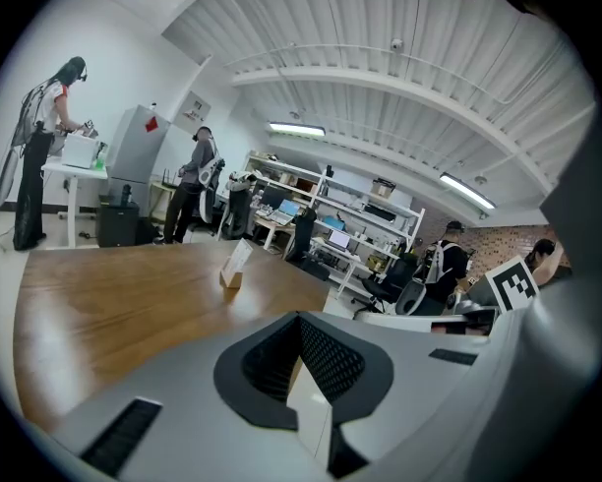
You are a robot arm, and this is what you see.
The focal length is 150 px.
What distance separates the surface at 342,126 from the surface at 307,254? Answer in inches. 103.5 in
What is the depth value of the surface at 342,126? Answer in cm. 242.7 cm
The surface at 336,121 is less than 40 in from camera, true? No
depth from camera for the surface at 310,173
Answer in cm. 284.6 cm
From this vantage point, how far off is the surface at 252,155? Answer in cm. 323.8 cm
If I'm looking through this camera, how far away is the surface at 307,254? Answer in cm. 174.7 cm
